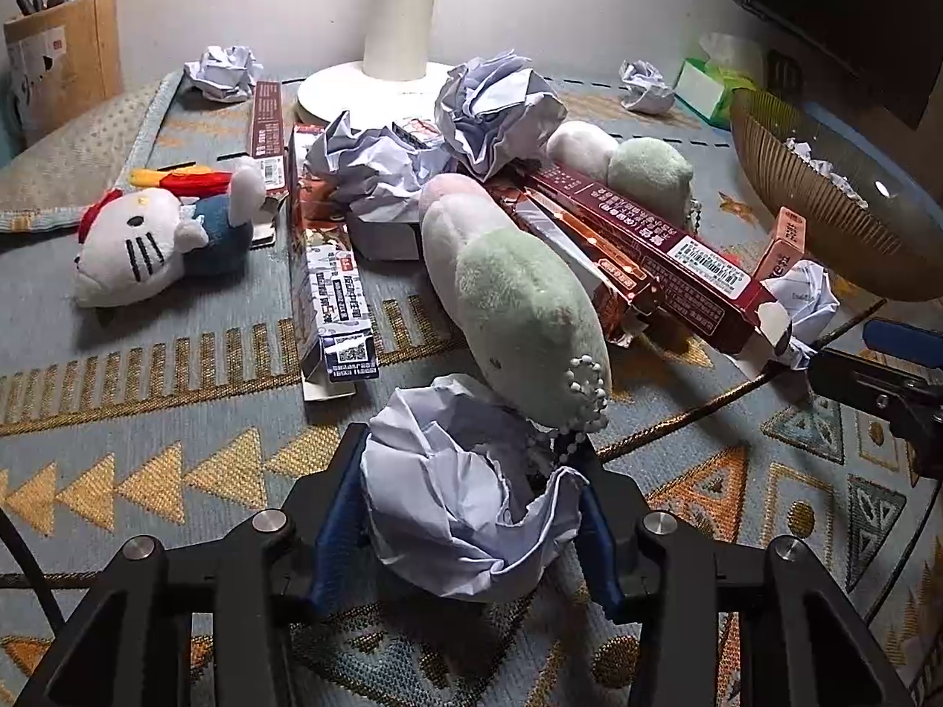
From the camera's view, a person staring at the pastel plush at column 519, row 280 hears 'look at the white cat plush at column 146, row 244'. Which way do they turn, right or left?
left
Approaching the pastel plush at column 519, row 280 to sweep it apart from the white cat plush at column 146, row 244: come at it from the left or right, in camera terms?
left
